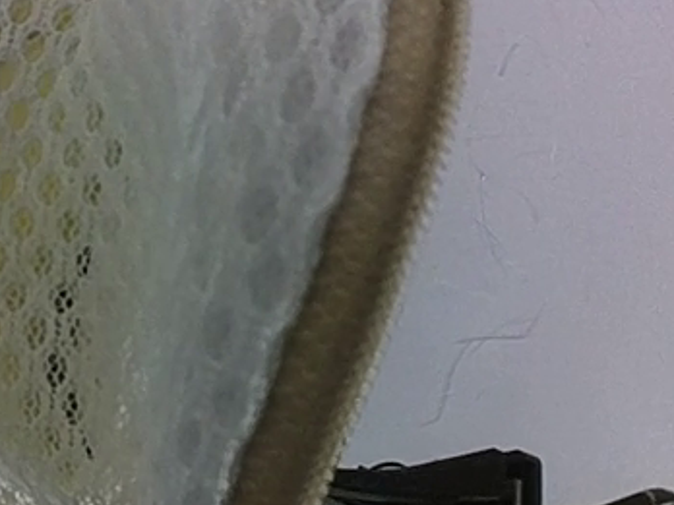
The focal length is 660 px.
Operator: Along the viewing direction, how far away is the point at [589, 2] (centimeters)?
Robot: about 69.8 centimeters
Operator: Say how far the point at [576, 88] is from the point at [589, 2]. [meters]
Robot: about 0.102 meters
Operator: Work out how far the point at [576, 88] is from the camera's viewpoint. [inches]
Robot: about 28.3 inches
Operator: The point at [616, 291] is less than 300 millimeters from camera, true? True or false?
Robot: false
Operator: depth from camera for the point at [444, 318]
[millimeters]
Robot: about 808 millimeters
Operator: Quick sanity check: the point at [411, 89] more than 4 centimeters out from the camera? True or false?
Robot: true
